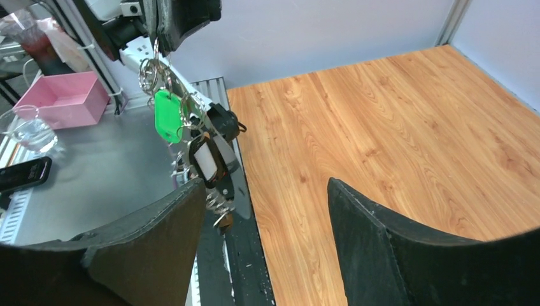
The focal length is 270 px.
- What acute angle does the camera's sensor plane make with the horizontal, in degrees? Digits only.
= 38
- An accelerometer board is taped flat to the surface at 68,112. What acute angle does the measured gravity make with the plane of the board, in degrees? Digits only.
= 1
